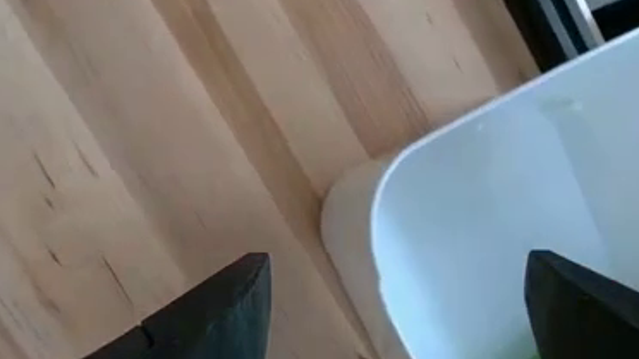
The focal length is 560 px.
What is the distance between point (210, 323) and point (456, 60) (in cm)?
21.3

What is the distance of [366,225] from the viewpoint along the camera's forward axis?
159 millimetres

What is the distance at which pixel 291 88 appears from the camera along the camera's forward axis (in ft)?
0.77

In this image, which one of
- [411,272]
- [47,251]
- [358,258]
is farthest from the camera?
[411,272]

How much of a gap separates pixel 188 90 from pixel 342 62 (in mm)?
67

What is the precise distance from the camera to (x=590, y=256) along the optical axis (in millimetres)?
262

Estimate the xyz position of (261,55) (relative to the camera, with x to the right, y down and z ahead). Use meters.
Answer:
(-0.023, -0.051, 0.232)

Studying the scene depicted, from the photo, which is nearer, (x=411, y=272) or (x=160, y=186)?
(x=160, y=186)

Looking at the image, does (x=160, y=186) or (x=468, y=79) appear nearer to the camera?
(x=160, y=186)

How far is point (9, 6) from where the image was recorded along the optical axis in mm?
206

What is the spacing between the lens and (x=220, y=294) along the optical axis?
85 millimetres

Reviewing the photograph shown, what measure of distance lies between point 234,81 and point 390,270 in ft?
0.34

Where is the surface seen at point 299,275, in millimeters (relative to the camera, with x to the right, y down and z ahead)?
(-8, 41, 235)

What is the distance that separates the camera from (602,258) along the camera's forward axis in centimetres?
26.2

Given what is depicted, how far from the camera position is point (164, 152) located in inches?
8.70

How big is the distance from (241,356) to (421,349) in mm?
173

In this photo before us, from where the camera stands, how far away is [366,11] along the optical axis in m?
0.24

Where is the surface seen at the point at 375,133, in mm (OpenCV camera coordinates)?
(25, -21, 246)

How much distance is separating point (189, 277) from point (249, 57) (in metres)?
0.09

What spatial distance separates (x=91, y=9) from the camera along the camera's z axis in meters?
0.21

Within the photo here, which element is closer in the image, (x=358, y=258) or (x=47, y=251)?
(x=358, y=258)

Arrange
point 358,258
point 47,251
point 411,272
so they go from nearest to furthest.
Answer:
point 358,258 < point 47,251 < point 411,272

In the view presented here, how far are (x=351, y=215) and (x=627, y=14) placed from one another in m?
0.21
